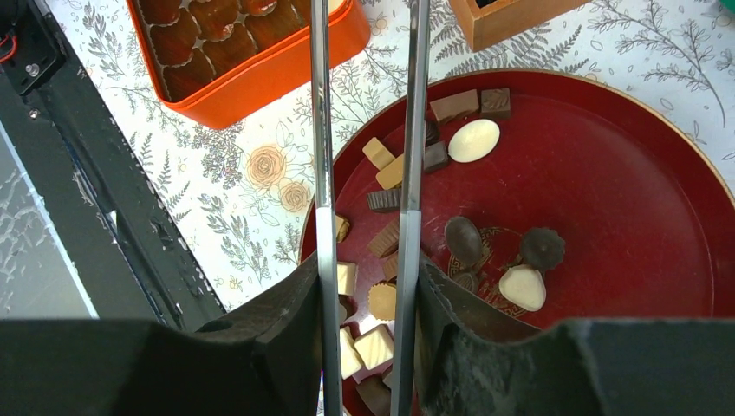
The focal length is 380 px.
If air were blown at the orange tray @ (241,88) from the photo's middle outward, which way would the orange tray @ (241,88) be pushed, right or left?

Left

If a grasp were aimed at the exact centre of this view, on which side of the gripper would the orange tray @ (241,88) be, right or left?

Left

